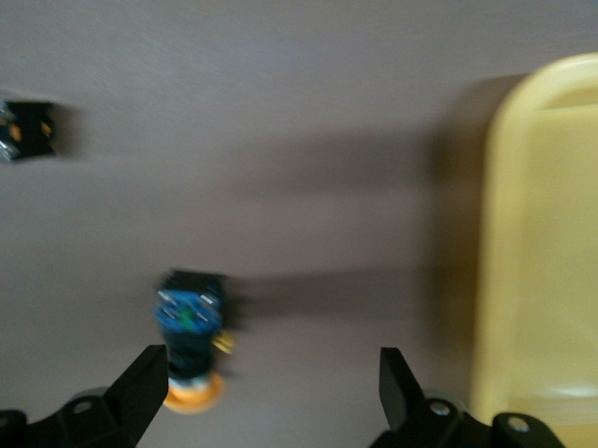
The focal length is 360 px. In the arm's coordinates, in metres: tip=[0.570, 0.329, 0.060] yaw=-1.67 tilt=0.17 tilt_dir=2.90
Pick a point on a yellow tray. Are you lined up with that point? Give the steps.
Yellow tray: pixel (536, 331)
Where the gripper would land: (285, 294)
Error right in the image ~ 0.159 m
Error up in the image ~ -0.027 m
Image right, in the arm's axes = (cos(yaw), sin(yaw)) = (cos(-1.67), sin(-1.67)) = (-0.099, -0.995)
Image up, in the arm's axes = (-sin(yaw), cos(yaw)) = (0.995, -0.099)
Move = error right * image right + error up * image up = 0.159 * (-0.099, -0.995) + (-0.027) * (0.995, -0.099) = (-0.043, -0.156) m
Goal = tip + move = (0.570, 0.329) + (-0.043, -0.156) = (0.527, 0.173) m
Distance to move = sqrt((-0.043)**2 + (-0.156)**2) = 0.162 m
Lined up (within 0.02 m)? 0.162 >= 0.02, so no
